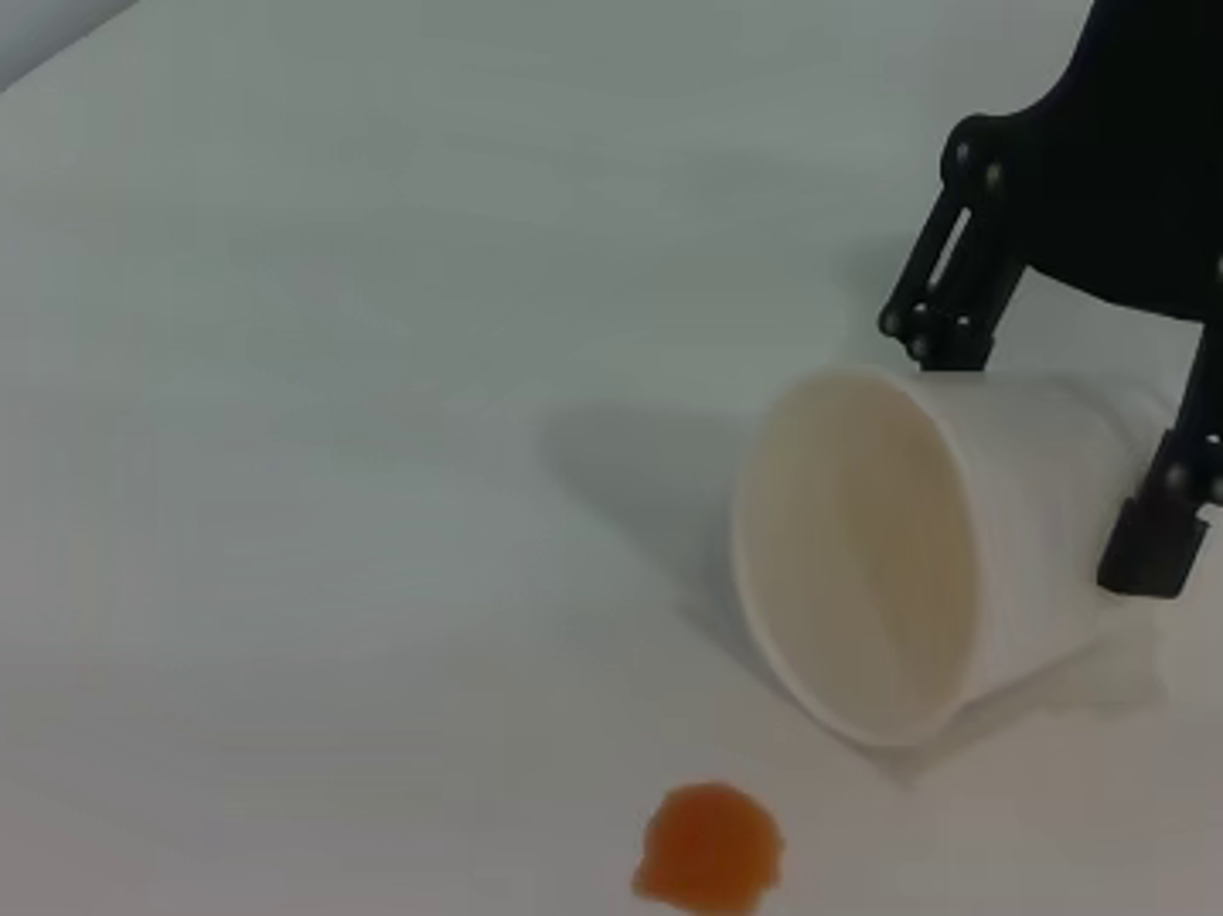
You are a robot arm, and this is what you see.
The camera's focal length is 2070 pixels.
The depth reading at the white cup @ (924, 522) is 40.2 cm.
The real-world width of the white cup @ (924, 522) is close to 7.1 cm.
